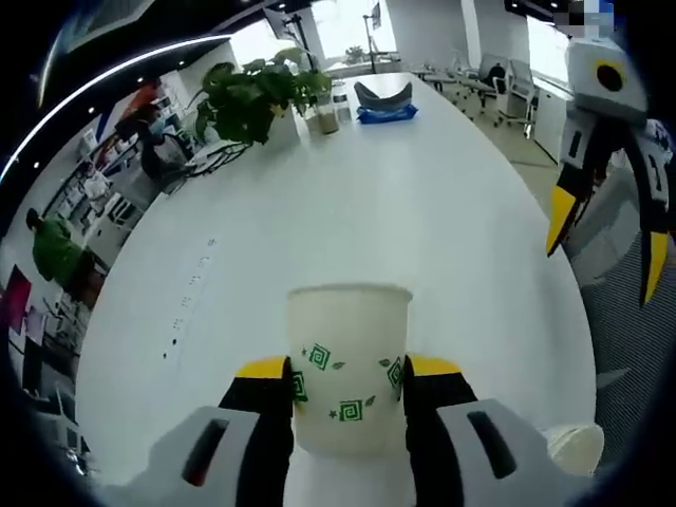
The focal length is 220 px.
From the viewpoint of this photo, the small jar at column 327, row 116 is 55.6 cm away.
The z-distance from the camera to the white paper cup at column 349, row 327 is 8.7 cm.
From the lens, the potted plant at column 256, row 97 is about 39.1 cm away.
